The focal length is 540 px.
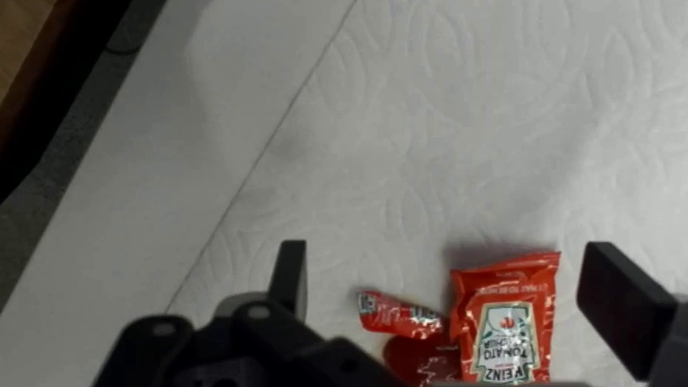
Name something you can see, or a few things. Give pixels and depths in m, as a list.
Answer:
- small red strip [398,316]: 0.197 m
- red sachet [509,323]: 0.194 m
- paper [493,123]: 0.186 m

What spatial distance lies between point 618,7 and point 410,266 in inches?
4.29

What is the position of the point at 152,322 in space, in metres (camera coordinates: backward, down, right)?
(-0.108, 0.026, -0.038)

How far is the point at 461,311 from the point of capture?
0.19 m

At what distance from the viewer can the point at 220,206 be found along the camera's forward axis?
0.20 m

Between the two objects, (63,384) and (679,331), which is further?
(63,384)

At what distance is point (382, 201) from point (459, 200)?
1.07 inches

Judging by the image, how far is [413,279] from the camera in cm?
19.8

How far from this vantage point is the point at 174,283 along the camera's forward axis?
0.21 meters

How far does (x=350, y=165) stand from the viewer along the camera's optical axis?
0.19 m

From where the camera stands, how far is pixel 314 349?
0.10 m

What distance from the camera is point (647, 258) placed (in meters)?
0.19

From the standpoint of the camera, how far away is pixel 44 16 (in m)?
0.30

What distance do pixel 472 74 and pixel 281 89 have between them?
6.5 cm

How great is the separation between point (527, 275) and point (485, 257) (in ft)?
0.05

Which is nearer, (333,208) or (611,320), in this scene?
(611,320)

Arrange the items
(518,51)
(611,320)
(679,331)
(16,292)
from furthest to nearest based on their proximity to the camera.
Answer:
(16,292), (518,51), (611,320), (679,331)

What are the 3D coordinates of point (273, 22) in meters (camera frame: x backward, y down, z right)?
(-0.187, -0.058, -0.024)
